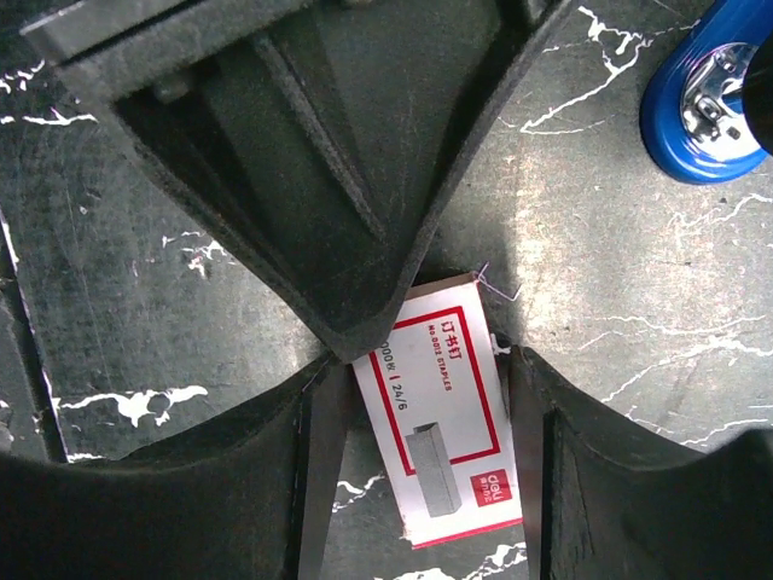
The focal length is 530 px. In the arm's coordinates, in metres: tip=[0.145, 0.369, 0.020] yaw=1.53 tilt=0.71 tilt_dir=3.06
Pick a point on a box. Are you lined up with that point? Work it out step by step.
Box: at (428, 375)
Going straight down, the gripper lands at: (428, 357)
Error right in the image: about 0.000 m
Error up in the image: about -0.004 m
Image right, in the arm's axes = (cos(yaw), sin(yaw)) = (cos(1.53), sin(1.53)) = (0.041, 0.999)
Image up, in the arm's axes = (-sin(yaw), cos(yaw)) = (-0.999, 0.041)
Move = error right * image right + error up * image up = 0.000 * (0.041, 0.999) + (-0.004) * (-0.999, 0.041) = (0.004, 0.000) m
New position = tip + move = (0.145, 0.369) + (0.004, 0.000) = (0.149, 0.369) m
Distance to move = sqrt(0.004^2 + 0.000^2) = 0.004 m
Lined up (within 0.02 m)? 0.004 < 0.02, so yes
